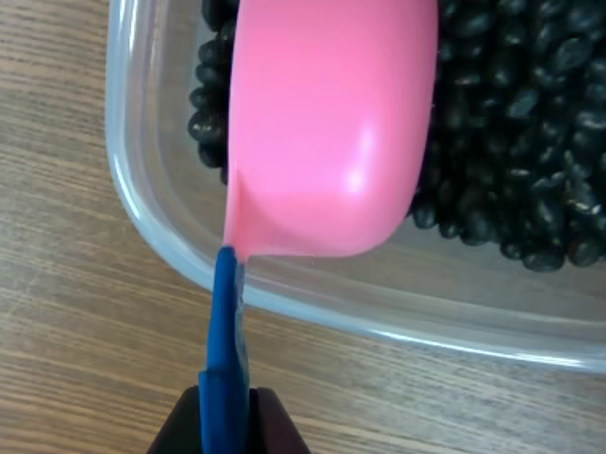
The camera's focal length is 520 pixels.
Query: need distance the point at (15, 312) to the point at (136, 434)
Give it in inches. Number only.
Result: 3.2
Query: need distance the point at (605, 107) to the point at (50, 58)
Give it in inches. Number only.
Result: 6.6
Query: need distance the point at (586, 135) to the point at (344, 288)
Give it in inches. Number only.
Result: 3.8
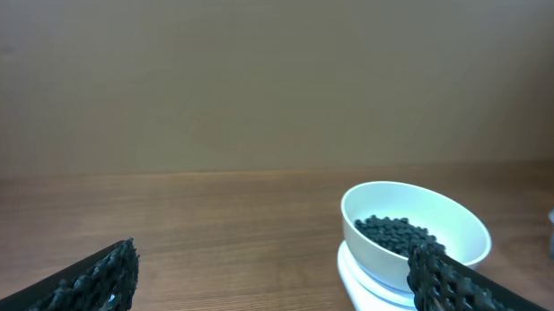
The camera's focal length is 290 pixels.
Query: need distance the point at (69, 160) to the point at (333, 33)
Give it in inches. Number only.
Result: 23.1
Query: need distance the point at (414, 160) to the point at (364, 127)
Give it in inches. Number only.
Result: 6.8
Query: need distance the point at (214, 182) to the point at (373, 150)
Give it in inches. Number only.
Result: 14.9
